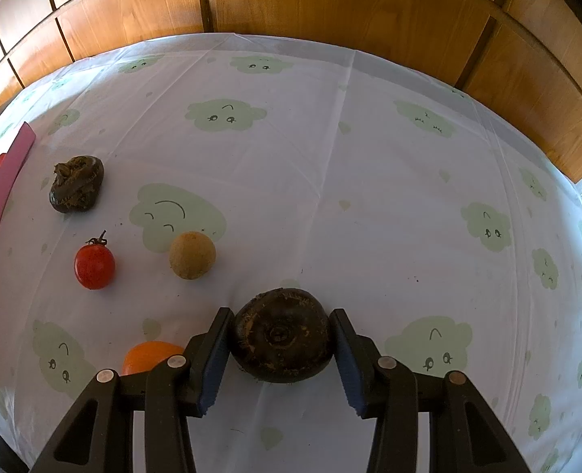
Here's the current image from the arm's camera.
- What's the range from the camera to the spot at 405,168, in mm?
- 169 millimetres
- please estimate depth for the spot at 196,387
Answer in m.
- 0.06 metres
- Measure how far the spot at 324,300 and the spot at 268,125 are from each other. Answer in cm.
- 13 centimetres
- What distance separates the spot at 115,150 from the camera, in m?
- 0.16 metres
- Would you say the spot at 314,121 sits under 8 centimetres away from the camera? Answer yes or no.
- no
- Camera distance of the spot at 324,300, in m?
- 0.12 metres
